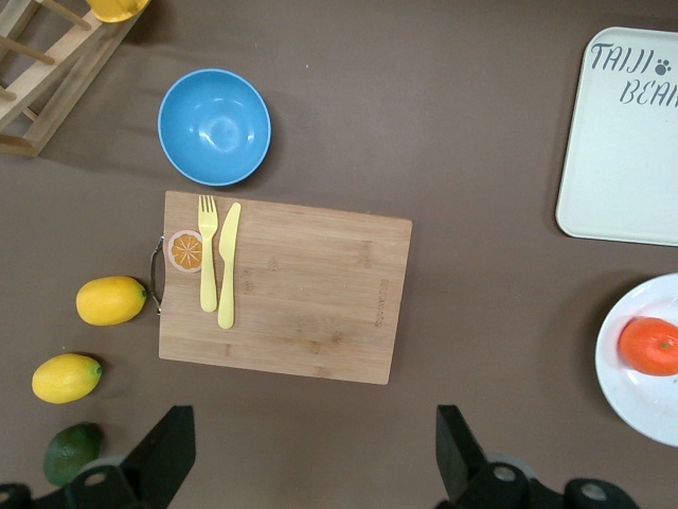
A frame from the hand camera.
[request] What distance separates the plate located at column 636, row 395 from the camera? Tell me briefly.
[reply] 60.8 cm from the camera.
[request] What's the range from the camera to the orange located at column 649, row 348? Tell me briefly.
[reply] About 54.4 cm.
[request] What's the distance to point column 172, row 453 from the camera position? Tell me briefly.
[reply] It's about 13.1 cm away.
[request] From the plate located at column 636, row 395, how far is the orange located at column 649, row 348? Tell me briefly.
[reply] About 10.9 cm.
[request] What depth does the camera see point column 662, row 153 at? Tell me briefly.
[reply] Around 55.1 cm.
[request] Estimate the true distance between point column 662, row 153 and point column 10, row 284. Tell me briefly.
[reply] ~92.4 cm
